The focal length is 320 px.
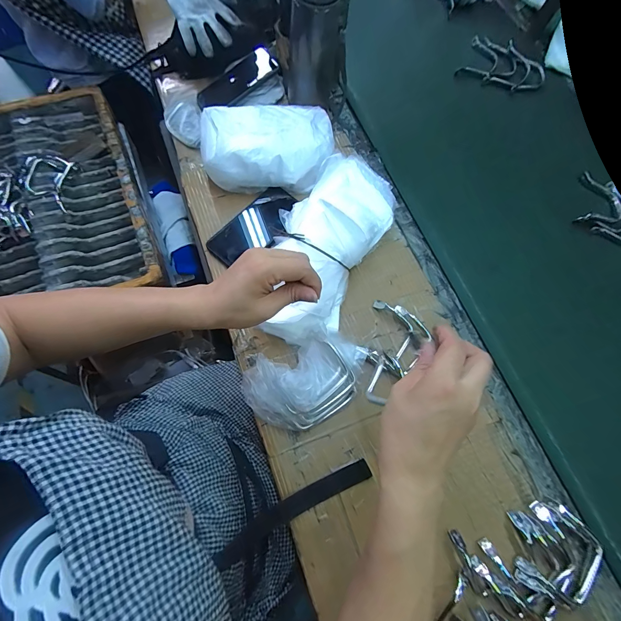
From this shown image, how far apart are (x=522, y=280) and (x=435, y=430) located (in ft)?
1.72

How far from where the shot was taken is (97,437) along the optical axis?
0.760 ft

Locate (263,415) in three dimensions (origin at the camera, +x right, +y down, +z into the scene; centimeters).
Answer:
(-6.1, 13.5, 40.9)

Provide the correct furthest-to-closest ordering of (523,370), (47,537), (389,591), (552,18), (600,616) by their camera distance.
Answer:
(552,18), (523,370), (600,616), (389,591), (47,537)

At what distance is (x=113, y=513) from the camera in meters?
0.21

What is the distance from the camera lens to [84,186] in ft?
2.24

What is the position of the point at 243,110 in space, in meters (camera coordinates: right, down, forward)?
(-0.107, -0.319, 0.508)

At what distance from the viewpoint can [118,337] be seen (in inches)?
12.81

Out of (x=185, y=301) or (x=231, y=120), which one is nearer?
(x=185, y=301)

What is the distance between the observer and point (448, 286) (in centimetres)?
51.8

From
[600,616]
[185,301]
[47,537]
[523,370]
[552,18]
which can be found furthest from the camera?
[552,18]

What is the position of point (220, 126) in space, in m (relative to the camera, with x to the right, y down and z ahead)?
(-0.139, -0.285, 0.491)

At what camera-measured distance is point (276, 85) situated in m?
0.61

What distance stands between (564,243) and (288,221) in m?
0.52

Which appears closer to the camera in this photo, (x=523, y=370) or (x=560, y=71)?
(x=523, y=370)

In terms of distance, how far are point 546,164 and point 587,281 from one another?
242 millimetres

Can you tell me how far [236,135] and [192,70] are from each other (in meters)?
0.28

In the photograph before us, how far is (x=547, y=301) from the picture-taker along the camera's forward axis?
0.61 meters

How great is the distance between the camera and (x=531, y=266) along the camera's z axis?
0.62 m

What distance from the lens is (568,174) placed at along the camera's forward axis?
611mm

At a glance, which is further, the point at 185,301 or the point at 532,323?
the point at 532,323

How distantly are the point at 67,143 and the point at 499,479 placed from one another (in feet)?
3.39

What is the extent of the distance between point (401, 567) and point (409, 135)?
28.08 inches
